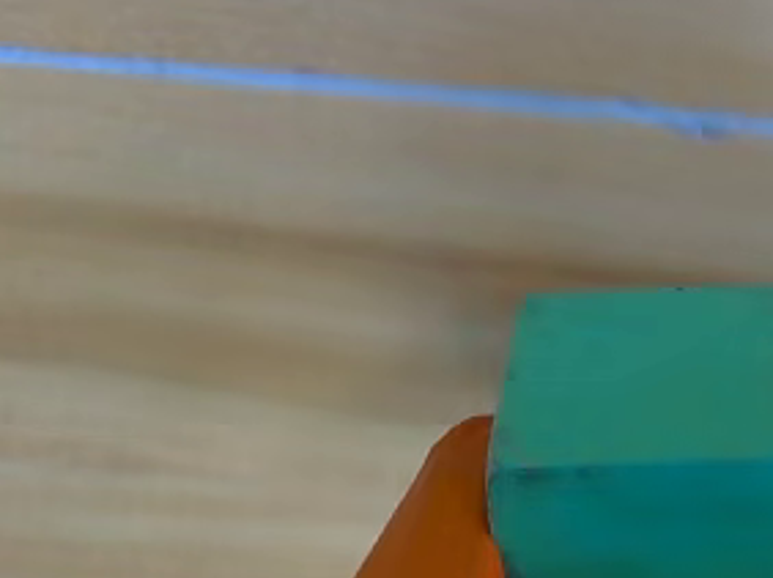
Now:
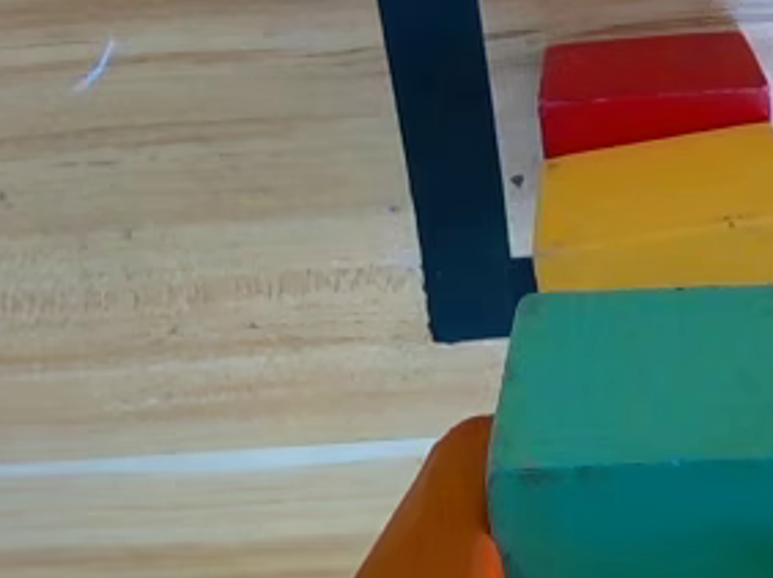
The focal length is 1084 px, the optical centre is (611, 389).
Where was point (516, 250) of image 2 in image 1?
out of view
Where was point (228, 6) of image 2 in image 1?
out of view
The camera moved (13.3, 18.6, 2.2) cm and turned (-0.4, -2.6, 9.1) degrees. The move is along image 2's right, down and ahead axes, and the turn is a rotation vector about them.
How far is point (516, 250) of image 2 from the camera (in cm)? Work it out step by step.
Same point in image 1: out of view, so can't triangulate
Depth: about 24.1 cm
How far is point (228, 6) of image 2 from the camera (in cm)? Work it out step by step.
Same point in image 1: out of view, so can't triangulate
Depth: about 21.1 cm
